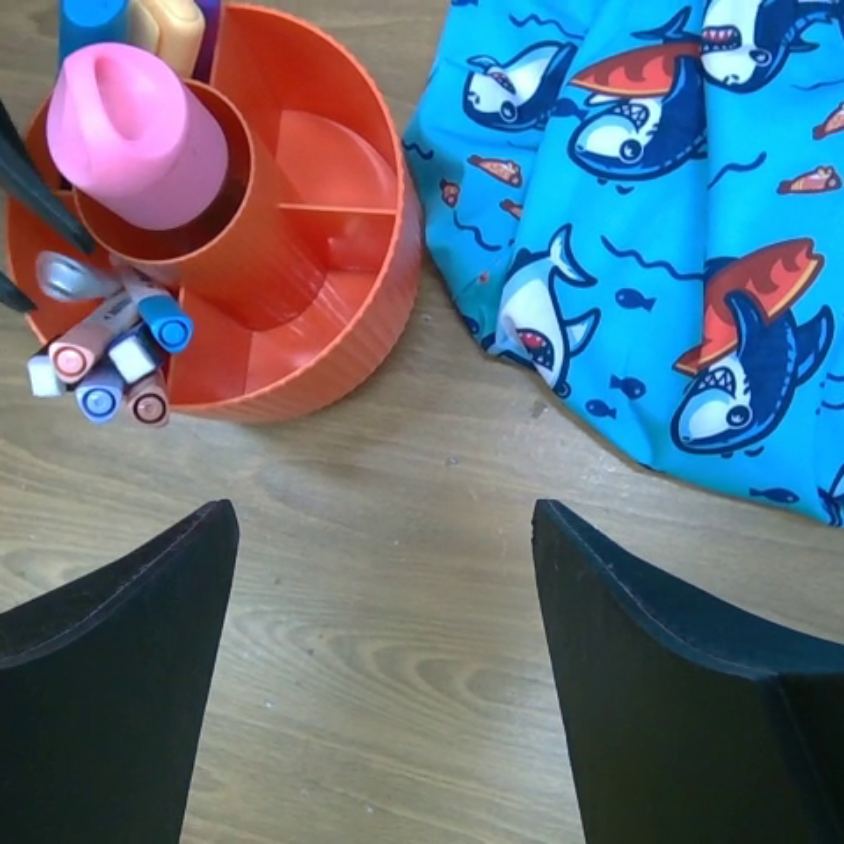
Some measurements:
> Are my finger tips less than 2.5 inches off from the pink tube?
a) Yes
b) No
b
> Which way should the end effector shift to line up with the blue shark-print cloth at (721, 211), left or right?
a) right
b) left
a
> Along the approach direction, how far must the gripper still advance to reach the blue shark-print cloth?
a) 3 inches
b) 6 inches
b
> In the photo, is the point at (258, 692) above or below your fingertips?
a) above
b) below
b
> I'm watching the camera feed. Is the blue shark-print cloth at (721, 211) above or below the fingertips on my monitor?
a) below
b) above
b
